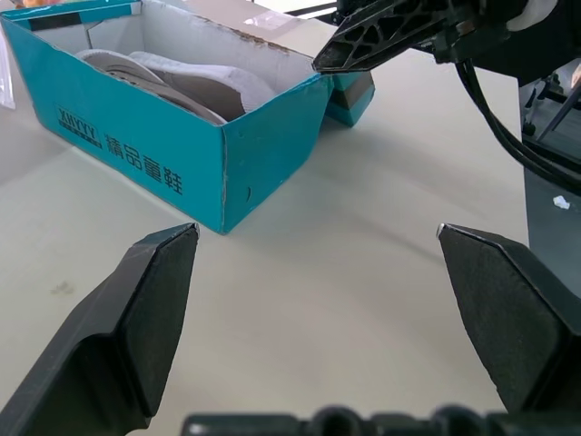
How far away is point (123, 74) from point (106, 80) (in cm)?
6.2

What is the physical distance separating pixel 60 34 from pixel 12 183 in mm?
137

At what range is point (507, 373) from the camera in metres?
0.072

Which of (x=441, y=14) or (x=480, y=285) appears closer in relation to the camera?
(x=480, y=285)

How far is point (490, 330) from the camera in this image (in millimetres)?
77

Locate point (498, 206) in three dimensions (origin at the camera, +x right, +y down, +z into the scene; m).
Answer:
(0.202, -0.015, 0.340)

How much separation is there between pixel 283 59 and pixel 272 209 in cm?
13.6

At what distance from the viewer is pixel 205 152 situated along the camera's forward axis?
218 millimetres

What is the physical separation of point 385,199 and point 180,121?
0.192 meters

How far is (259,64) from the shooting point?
0.326m

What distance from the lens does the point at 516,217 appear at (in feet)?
1.086

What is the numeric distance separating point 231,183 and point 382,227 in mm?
134

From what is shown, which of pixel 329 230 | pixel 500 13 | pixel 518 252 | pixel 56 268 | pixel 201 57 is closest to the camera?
pixel 518 252

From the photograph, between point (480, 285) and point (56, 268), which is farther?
point (56, 268)

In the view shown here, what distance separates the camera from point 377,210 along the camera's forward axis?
0.311 metres

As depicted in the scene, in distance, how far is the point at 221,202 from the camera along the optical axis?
0.784ft

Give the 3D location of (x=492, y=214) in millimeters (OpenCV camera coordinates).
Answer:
(190, -7, 330)

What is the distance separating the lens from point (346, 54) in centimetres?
20.6

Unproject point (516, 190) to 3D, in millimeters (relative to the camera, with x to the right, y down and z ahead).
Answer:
(234, -33, 363)

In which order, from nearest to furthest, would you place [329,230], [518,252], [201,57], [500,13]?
[518,252] < [500,13] < [329,230] < [201,57]

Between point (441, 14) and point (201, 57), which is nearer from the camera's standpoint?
point (441, 14)

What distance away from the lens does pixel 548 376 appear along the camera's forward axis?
0.062 meters

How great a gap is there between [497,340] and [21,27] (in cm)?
34.3
